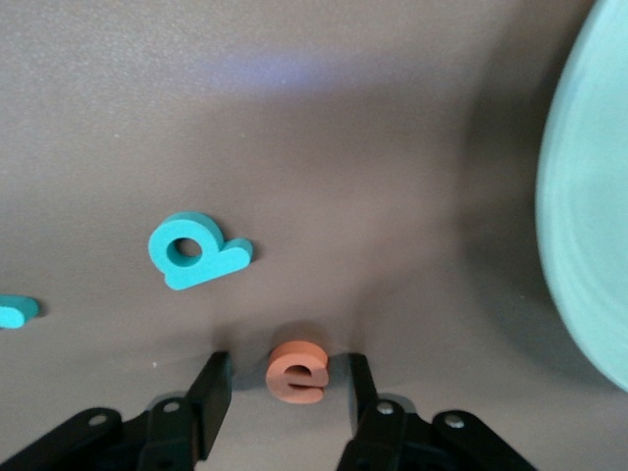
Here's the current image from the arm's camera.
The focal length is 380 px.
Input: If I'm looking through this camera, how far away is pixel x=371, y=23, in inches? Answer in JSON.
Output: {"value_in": 4.3}
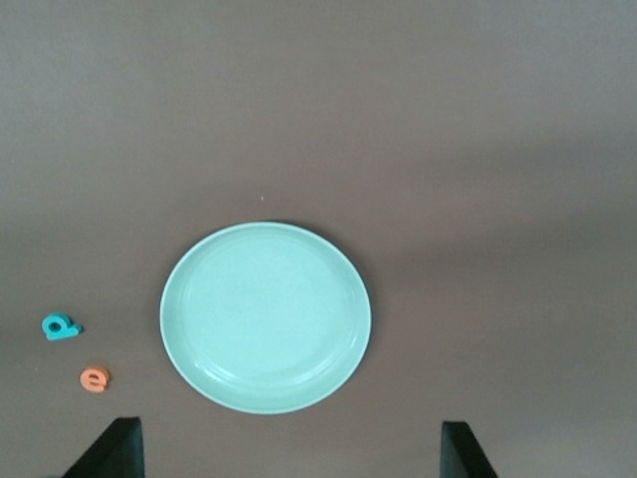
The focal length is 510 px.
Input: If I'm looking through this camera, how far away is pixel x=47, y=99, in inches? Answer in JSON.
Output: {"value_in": 17.4}
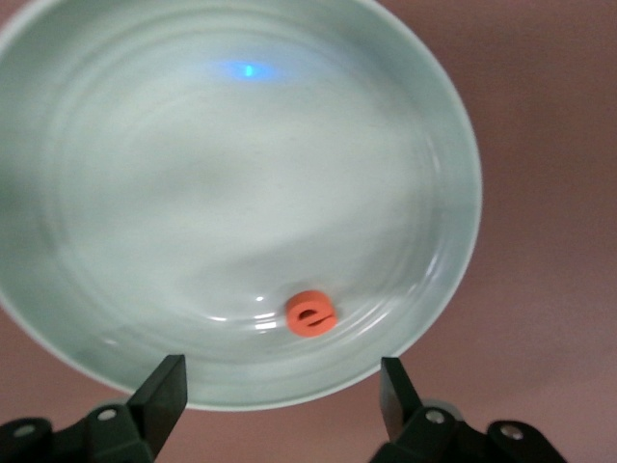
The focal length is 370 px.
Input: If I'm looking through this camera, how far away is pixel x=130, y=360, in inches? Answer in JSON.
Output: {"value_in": 7.3}
